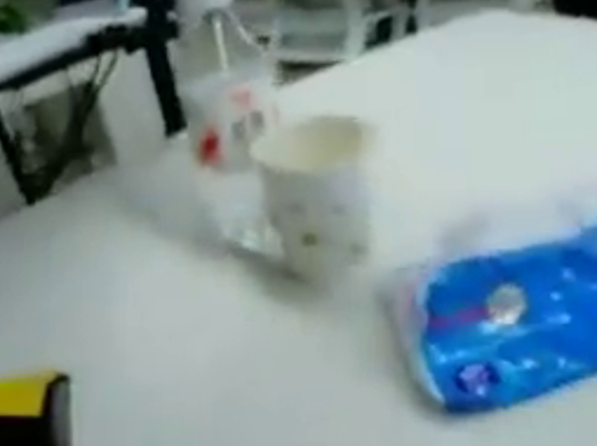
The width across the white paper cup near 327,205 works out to 6 cm.
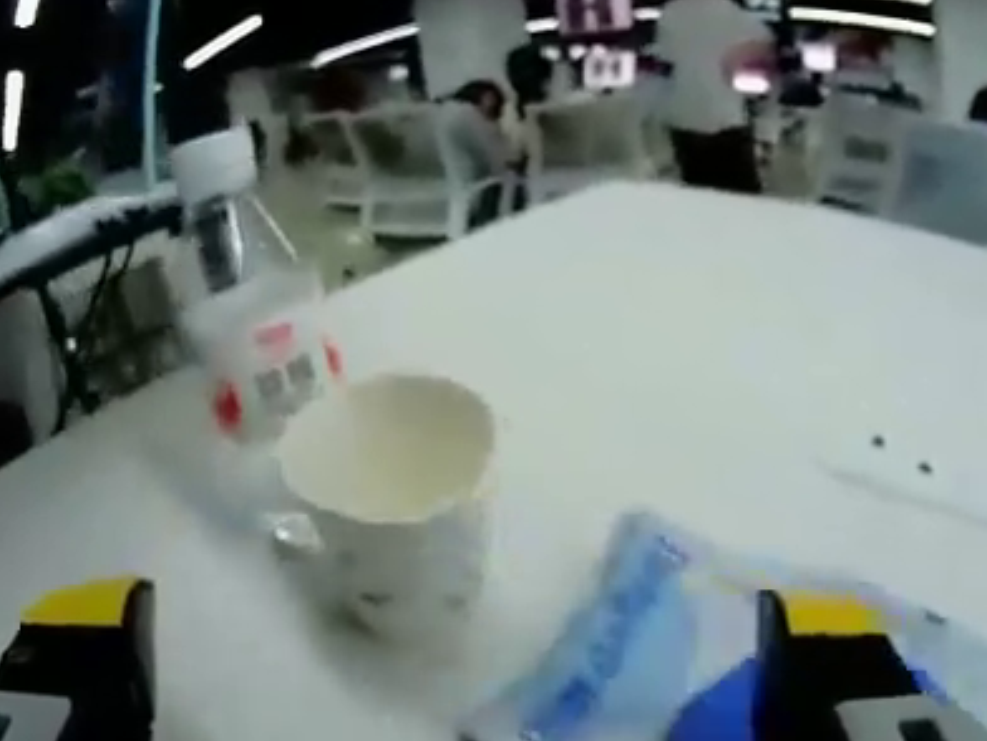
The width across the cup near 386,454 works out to 5 cm.
